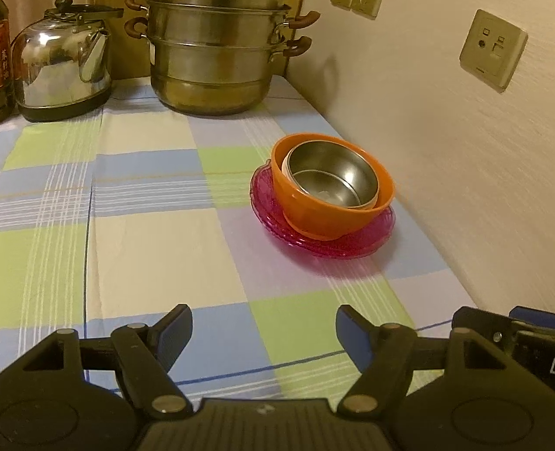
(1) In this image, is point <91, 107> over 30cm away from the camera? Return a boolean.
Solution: True
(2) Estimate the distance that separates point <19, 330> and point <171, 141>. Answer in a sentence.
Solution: Point <19, 330> and point <171, 141> are 38.4cm apart.
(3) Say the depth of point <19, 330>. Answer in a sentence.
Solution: Point <19, 330> lies at roughly 24.3cm from the camera.
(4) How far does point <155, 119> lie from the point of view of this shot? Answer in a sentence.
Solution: The z-distance from the camera to point <155, 119> is 56.3cm.
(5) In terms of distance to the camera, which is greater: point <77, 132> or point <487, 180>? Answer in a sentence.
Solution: Out of point <77, 132> and point <487, 180>, the one further from the camera is point <77, 132>.
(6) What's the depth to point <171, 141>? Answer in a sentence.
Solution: The camera is separated from point <171, 141> by 52.0cm.
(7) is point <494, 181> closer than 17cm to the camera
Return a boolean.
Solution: False
